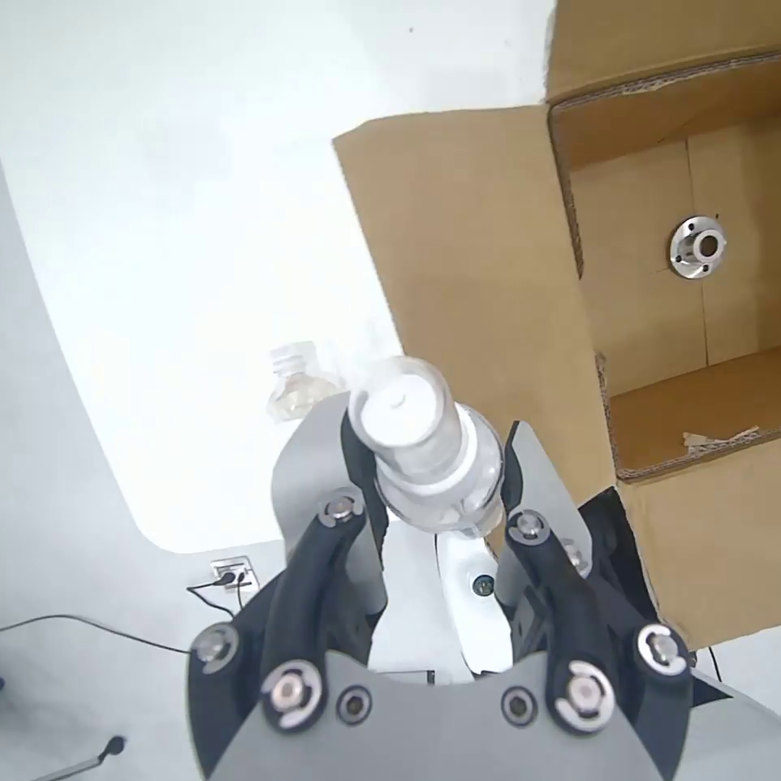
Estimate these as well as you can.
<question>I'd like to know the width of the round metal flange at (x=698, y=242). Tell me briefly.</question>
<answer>Something like 0.050 m.</answer>
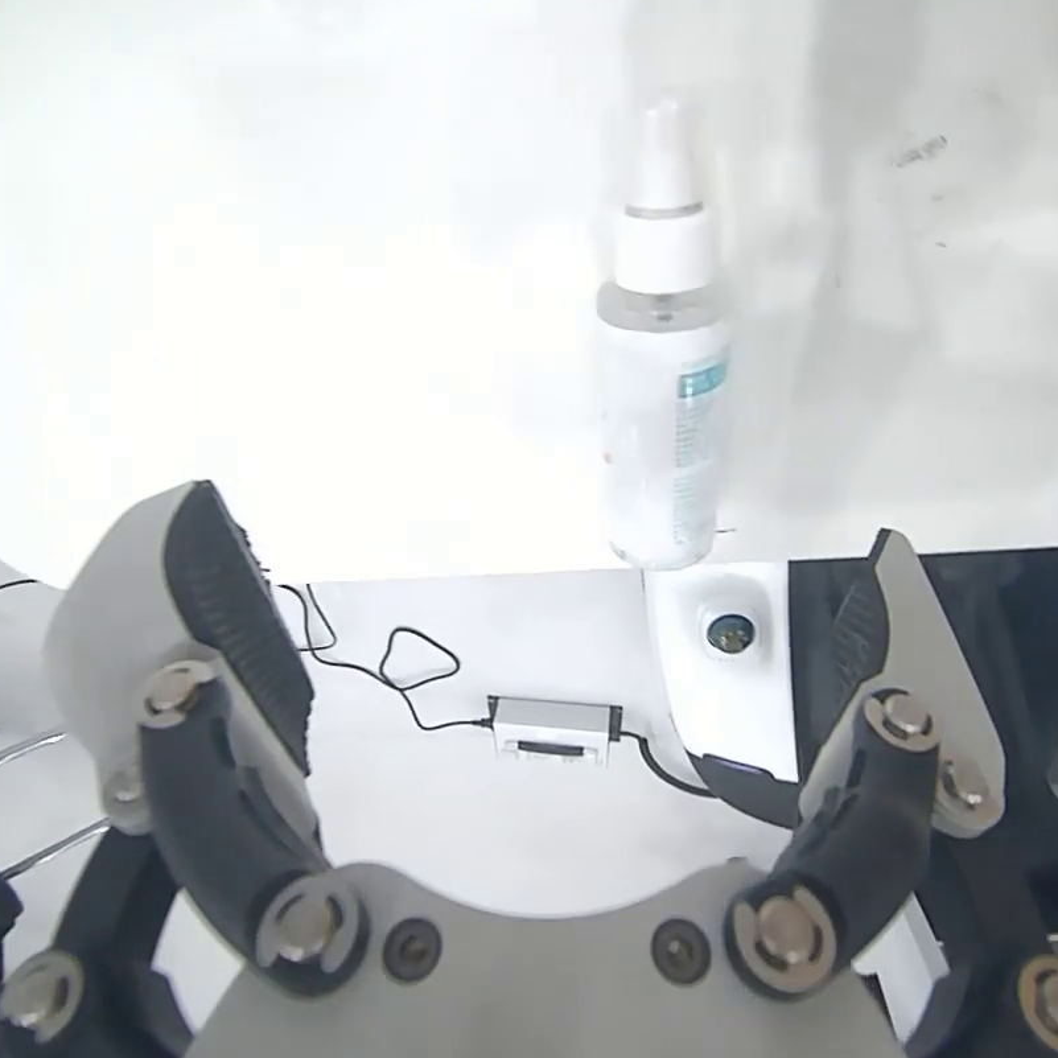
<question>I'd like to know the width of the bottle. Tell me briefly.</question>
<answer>Something like 0.035 m.</answer>
